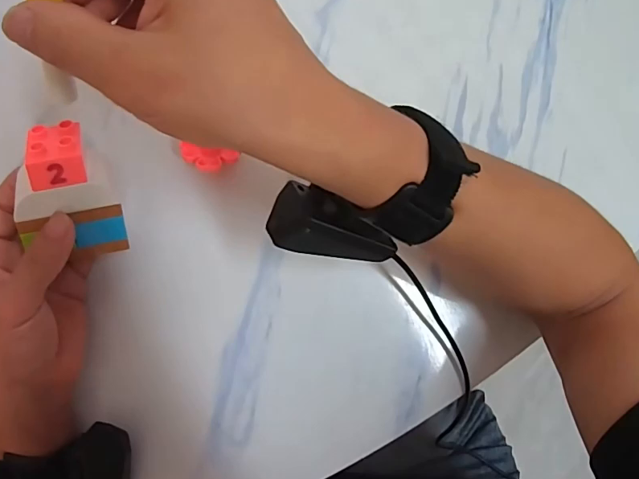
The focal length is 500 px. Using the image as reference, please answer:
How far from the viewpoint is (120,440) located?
0.28m

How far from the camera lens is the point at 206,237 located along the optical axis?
0.33 meters

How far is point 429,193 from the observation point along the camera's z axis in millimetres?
207

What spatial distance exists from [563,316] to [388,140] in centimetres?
16.6

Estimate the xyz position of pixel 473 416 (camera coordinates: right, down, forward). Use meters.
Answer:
(0.156, 0.183, 0.465)

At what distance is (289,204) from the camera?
248 millimetres

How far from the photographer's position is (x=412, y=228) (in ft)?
0.71

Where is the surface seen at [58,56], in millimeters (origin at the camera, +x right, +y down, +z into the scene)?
(-91, -62, 146)

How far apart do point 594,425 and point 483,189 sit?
145 mm

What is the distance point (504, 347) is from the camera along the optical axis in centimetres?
34.7

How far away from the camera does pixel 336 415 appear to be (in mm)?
330

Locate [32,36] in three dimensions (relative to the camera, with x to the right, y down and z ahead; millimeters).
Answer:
(-103, -70, 144)

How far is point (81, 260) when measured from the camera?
305 millimetres

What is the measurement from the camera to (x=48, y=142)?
0.740 feet

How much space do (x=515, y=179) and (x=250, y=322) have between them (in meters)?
0.19

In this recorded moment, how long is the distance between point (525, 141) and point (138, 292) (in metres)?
0.31
